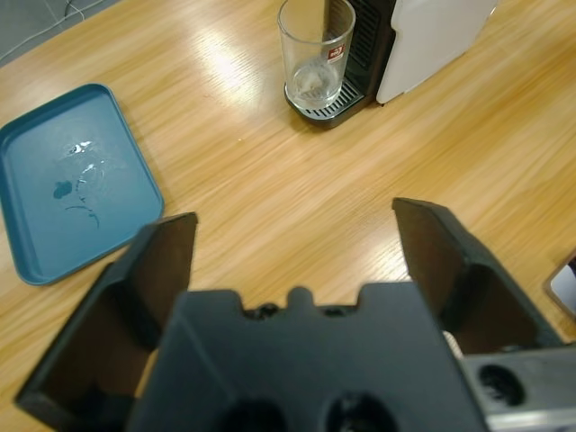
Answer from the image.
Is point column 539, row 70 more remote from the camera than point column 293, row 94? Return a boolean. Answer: True
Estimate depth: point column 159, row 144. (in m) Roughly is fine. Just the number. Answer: 0.33
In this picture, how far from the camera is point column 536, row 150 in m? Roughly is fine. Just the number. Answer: 0.32
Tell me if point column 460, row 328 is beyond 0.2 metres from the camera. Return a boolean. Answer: False
